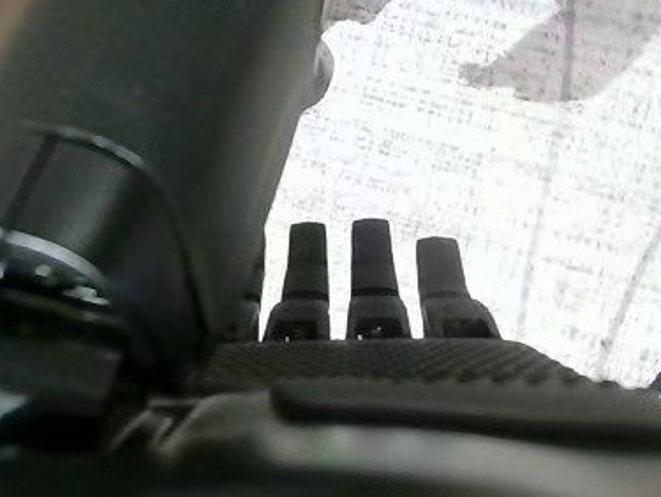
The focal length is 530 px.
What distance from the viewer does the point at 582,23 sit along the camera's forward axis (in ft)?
1.853

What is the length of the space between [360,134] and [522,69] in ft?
0.593

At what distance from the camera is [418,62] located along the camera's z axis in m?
0.568

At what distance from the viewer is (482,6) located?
1.854 feet

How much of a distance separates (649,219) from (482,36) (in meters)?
0.253

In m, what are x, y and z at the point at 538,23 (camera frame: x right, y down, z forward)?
(0.218, -0.238, 0.566)

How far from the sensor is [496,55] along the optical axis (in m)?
0.567

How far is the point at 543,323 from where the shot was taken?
1.903 ft

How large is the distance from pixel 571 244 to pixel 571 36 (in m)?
0.217

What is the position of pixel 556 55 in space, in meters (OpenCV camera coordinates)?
(0.235, -0.203, 0.567)

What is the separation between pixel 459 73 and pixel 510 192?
5.43 inches

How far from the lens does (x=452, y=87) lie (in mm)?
568

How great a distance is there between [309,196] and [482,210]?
7.19 inches

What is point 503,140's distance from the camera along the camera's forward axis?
56.9 centimetres

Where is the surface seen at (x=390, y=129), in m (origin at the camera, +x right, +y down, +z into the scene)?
(0.065, -0.129, 0.571)

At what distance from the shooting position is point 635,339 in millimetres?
578

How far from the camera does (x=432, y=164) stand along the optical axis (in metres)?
0.572
